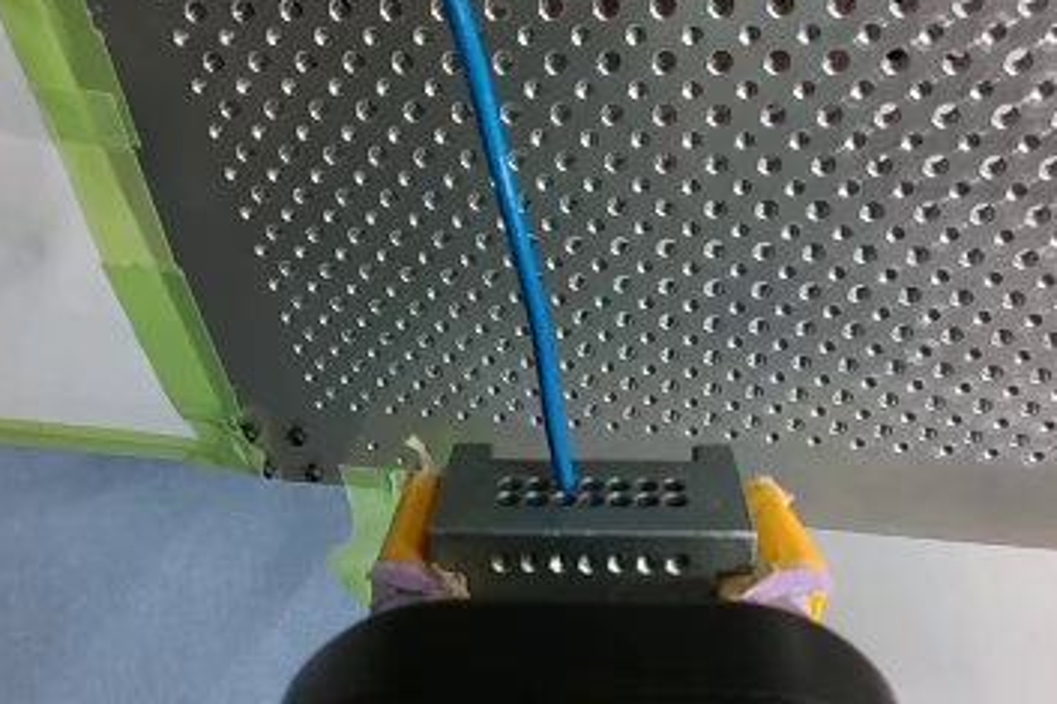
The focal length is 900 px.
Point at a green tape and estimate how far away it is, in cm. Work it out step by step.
Position in the image: (372, 486)
Edges: (356, 596), (374, 468)
Size in the image = sqrt((374 - 356)^2 + (596 - 468)^2) = 129 px
Real size: about 7.2 cm
Depth = focal length * real size / size in the image = 900 * 7.2 / 129 = 50.2 cm
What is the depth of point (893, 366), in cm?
40.5
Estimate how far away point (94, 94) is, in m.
0.381
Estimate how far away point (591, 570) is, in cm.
13.7
